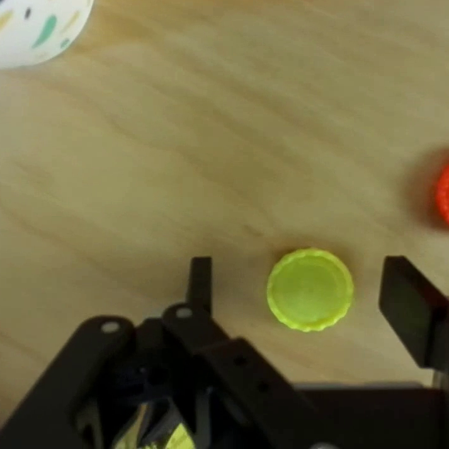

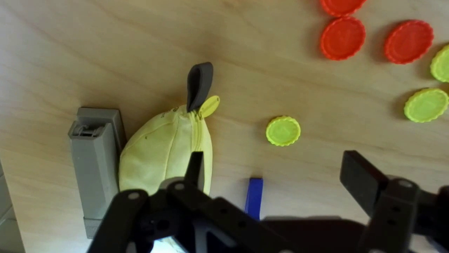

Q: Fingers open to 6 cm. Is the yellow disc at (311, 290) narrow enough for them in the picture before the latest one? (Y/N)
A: Y
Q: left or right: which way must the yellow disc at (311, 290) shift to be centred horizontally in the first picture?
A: left
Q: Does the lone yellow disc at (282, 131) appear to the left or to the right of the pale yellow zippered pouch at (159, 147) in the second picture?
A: right
